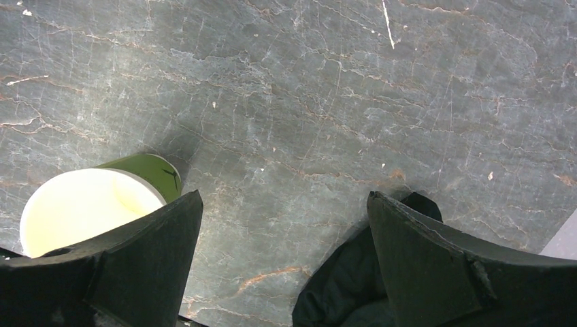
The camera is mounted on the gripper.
- How far away does point 402,265 sit from the point where this was shot?
- 10.5 cm
- Can you tell me whether point 351,110 or point 60,249 is closer to the camera?
- point 60,249
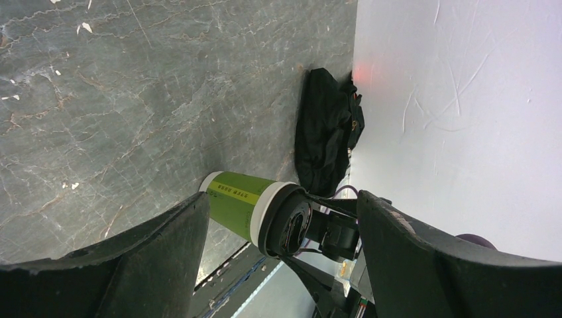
- How far away does point 216,194 sit from the point where this was shot?
- 34.4 cm
- Can you tell me whether point 363,227 or point 42,181 is closer to the camera?
- point 363,227
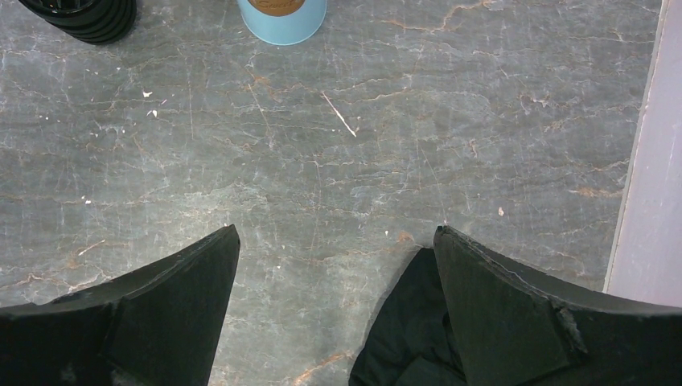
- How far away does point 180,264 sit from the point where this was shot?
- 9.8 cm
